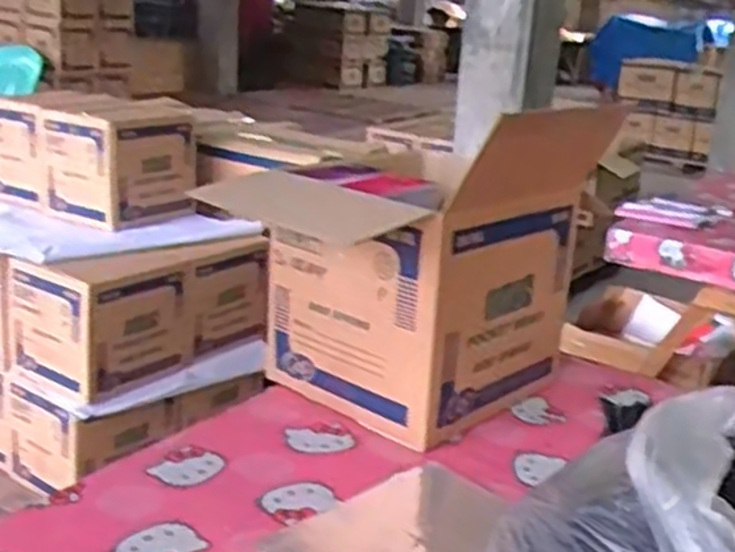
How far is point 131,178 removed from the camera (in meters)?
2.767

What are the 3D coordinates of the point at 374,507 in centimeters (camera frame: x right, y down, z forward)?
(0.8, 26.5, 104.9)

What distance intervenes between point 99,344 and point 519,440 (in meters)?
1.464

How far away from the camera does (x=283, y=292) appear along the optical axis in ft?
4.036

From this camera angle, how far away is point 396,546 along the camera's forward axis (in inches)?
44.89

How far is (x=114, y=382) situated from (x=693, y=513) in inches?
77.74

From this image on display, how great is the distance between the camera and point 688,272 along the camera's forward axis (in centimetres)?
232.3

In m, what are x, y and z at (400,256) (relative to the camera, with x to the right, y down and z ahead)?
(0.039, -0.022, 1.060)

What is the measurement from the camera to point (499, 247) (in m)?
1.130

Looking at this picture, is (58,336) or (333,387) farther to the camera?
(58,336)

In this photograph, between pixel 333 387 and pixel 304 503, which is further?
pixel 333 387

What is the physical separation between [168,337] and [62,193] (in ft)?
2.227

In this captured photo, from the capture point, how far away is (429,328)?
1.090 m

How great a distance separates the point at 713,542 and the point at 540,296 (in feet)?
2.079

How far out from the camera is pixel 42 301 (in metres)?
2.454

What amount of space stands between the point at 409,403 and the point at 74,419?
4.973 ft

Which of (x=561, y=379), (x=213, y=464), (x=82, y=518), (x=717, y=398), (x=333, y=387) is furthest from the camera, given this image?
(x=561, y=379)

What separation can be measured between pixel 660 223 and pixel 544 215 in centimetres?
149.0

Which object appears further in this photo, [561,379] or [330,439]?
[561,379]

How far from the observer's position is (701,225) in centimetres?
248.3

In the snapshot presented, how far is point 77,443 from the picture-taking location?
95.58 inches

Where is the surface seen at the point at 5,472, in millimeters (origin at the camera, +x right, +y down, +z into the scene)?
(-984, 534, 2562)

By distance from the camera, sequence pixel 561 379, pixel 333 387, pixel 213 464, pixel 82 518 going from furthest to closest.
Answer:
pixel 561 379, pixel 333 387, pixel 213 464, pixel 82 518
